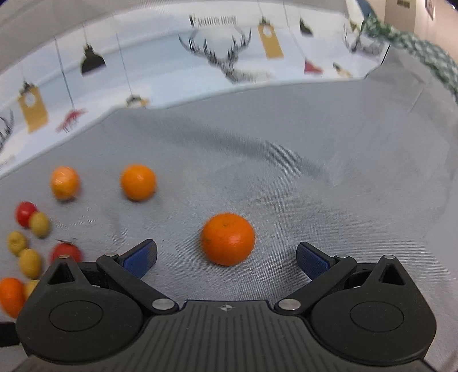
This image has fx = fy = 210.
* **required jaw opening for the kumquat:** 3.7 cm.
